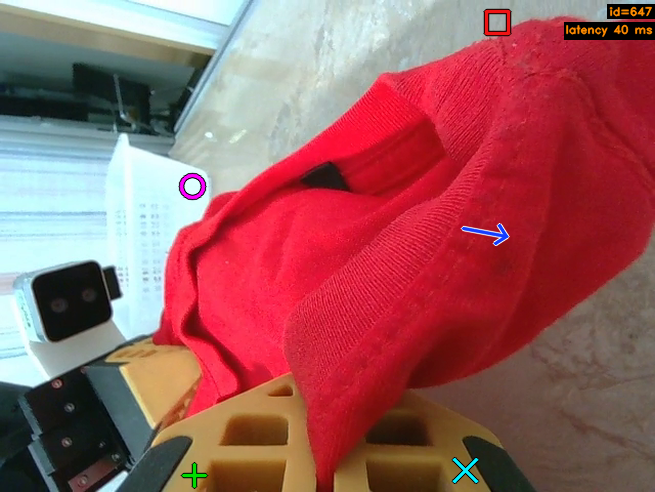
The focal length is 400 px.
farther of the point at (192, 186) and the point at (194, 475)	the point at (192, 186)
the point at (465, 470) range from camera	0.056 m
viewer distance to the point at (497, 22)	0.166 m
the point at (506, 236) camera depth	0.062 m
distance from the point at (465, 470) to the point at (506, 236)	0.035 m
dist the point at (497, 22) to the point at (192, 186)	0.367 m
